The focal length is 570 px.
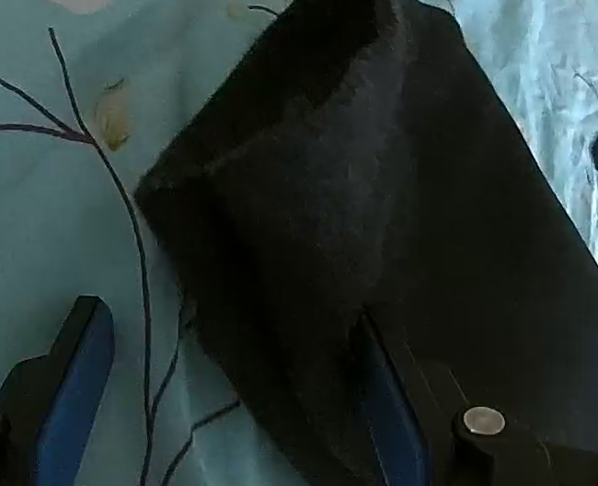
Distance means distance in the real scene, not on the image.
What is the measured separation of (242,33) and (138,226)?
0.08 metres

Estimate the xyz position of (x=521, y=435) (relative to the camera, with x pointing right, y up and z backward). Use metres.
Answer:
(0.035, -0.031, -0.080)

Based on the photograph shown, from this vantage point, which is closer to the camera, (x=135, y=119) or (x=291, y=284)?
(x=291, y=284)

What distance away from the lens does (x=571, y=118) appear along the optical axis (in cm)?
32.2

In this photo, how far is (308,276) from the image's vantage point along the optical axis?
114 mm

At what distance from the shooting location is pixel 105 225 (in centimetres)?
12.3

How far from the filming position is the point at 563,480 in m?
0.08

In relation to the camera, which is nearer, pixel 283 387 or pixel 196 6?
pixel 283 387

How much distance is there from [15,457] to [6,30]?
0.10 meters

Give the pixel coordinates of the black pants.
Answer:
(368, 206)

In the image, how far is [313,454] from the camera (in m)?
0.13

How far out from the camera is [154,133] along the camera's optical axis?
139 mm

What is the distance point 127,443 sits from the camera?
0.11m

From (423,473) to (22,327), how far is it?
80mm

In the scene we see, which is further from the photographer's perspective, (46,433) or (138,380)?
(138,380)

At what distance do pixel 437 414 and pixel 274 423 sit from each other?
0.05m

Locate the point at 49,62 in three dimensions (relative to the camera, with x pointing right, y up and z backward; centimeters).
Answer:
(-6.1, 4.3, -12.4)

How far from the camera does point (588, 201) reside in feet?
0.99
